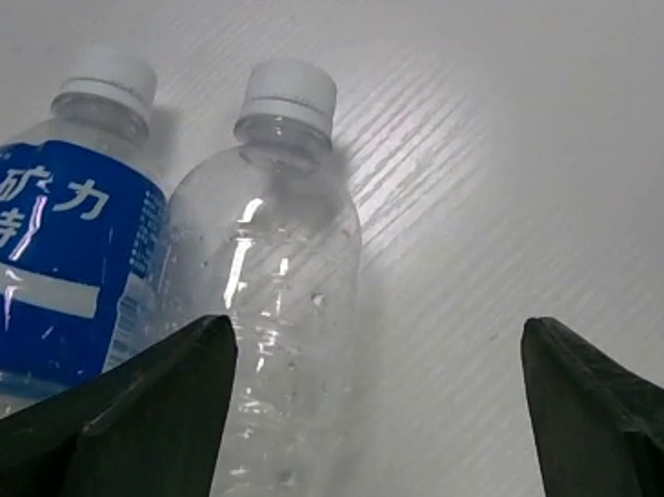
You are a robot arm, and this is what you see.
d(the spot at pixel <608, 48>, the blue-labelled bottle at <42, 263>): 8 inches
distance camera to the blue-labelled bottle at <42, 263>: 8 inches
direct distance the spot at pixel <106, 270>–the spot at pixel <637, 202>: 7 inches
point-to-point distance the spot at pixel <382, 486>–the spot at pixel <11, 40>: 9 inches
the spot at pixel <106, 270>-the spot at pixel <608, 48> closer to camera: The spot at pixel <106, 270>
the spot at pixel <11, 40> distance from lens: 12 inches
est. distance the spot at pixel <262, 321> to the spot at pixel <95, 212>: 3 inches
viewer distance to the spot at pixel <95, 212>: 9 inches
